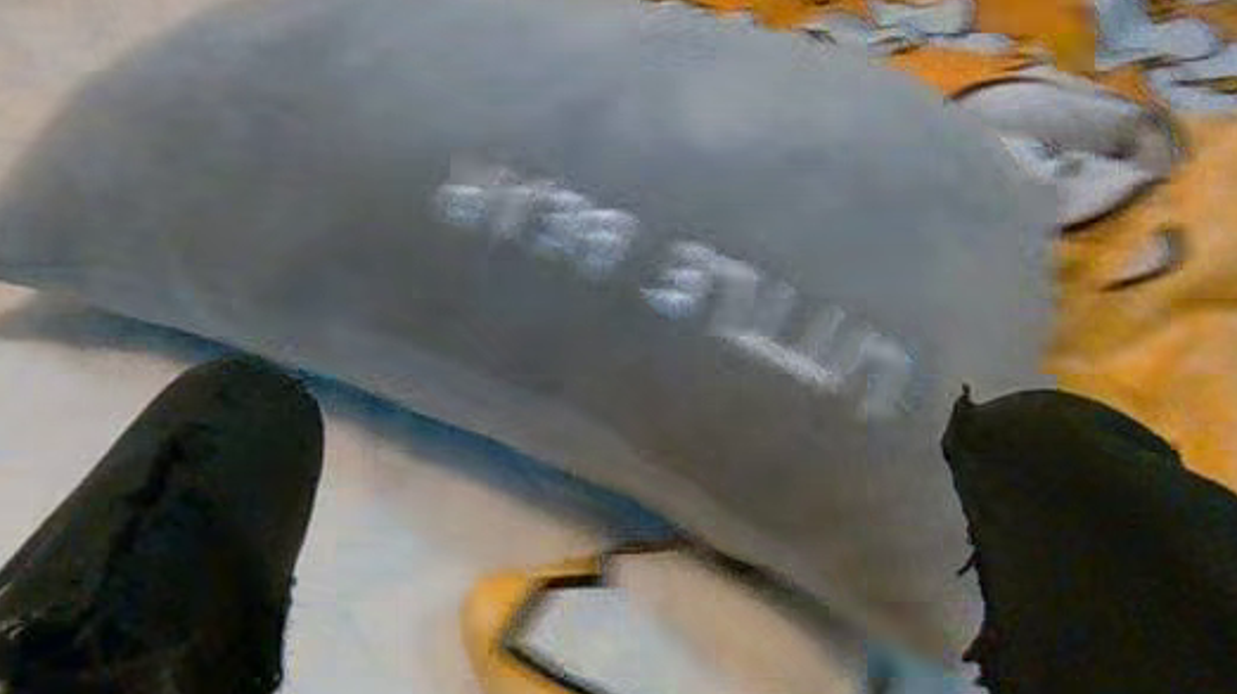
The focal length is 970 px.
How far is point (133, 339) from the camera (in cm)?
42.2
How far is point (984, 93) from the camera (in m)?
0.506
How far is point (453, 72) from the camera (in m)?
0.332
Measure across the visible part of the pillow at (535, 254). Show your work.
Real size ≈ 17.2 cm
Opposite edges: (467, 427), (636, 0)
Apparent size = √((636 - 467)² + (427 - 0)²) = 459 px
